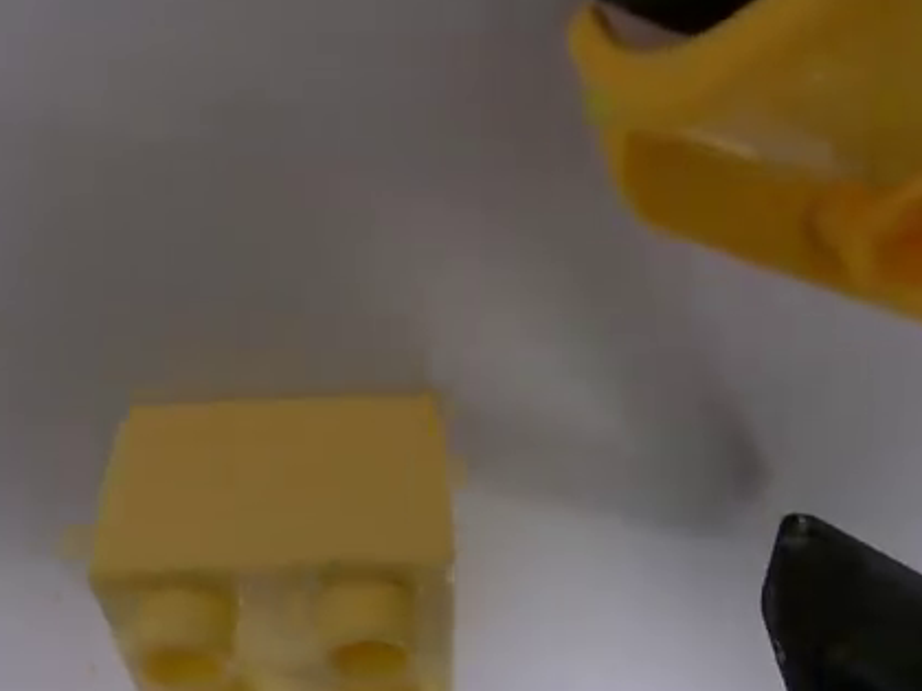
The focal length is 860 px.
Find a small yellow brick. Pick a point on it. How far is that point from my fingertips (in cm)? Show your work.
Where the fingertips would meet: at (349, 569), depth ~ 9.5 cm
Small yellow brick: at (277, 490), depth ~ 7.9 cm
Forward = object depth - fingertip depth = 7.9 - 9.5 = -1.6 cm
Right of the fingertips ~ -0.7 cm
Down from the fingertips ~ -1.3 cm
Distance = sqrt(forward**2 + right**2 + down**2) = sqrt((-1.6)**2 + (-0.7)**2 + (-1.3)**2) = 2.2 cm
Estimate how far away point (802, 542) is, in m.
0.087
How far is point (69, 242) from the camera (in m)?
0.074
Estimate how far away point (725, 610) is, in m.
0.112
